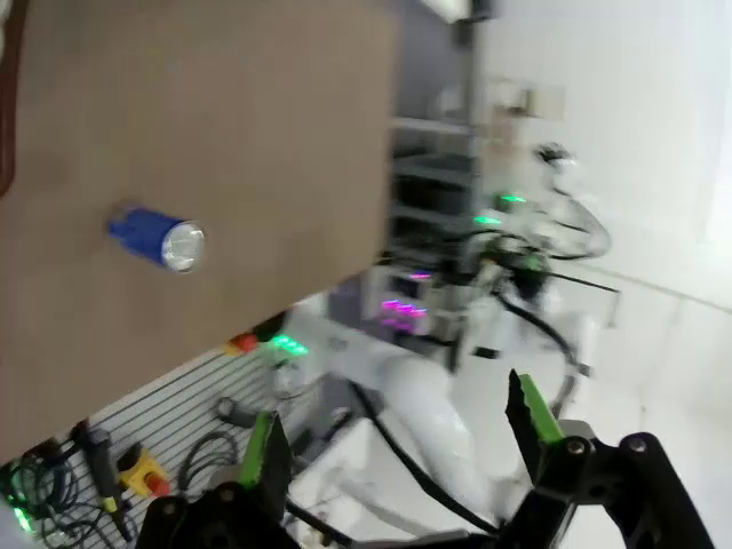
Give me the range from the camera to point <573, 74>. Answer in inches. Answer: about 124.1 in
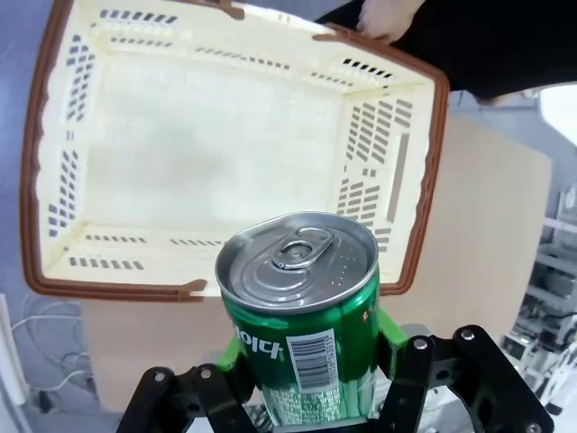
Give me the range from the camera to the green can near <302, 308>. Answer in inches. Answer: about 3.5 in
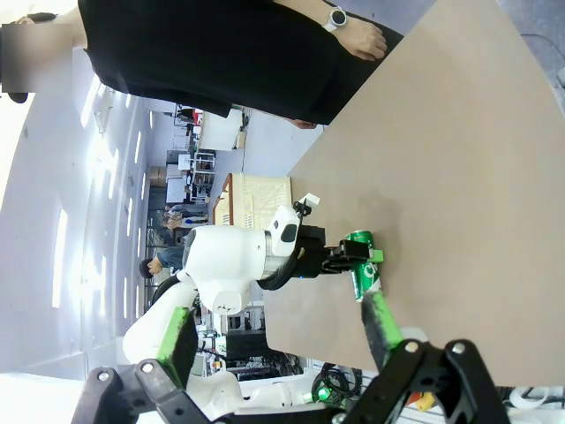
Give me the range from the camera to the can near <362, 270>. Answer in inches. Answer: about 22.7 in
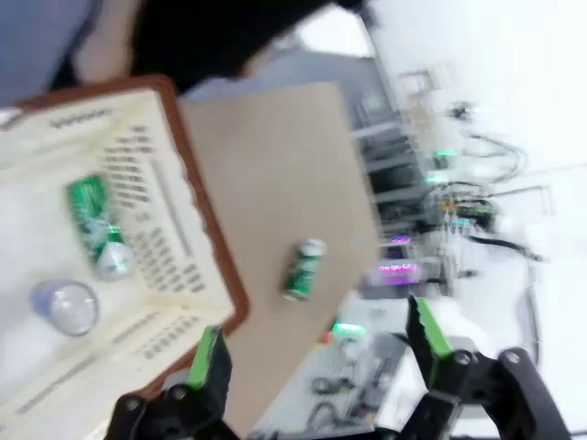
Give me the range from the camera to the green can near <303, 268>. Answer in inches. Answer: about 27.1 in
